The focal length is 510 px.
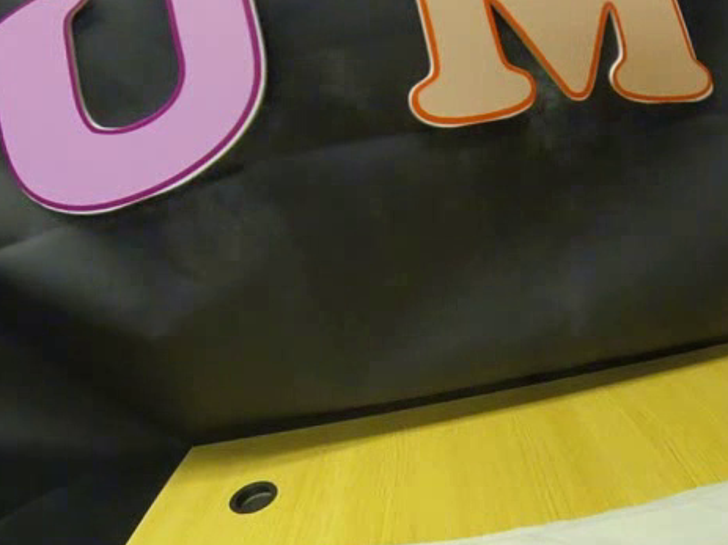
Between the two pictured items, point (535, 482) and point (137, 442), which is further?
point (137, 442)

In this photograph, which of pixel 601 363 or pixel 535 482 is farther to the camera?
pixel 601 363

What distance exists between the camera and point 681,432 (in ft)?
1.196

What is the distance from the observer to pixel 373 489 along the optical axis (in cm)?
41.8

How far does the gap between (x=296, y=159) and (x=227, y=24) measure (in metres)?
0.144

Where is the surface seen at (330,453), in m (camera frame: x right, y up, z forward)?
(-0.038, -0.215, 0.500)

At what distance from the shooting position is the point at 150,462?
514mm

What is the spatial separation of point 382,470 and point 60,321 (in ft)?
1.198

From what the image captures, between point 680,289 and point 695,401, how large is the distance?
13.2 cm

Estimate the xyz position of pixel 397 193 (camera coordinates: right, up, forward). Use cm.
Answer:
(2.6, 7.4, 41.1)

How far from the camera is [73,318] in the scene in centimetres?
43.9

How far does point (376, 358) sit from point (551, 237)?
20.9cm

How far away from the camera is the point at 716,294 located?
44.6cm

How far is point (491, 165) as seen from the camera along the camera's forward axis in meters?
0.402

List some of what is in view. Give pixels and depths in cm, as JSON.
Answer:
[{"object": "wooden table", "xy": [546, 453], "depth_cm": 39.9}, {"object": "black cloth wall", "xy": [357, 266], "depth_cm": 43.6}, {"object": "tabletop", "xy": [253, 495], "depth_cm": 45.8}]

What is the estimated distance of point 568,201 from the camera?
1.359ft

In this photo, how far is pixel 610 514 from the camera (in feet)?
0.948
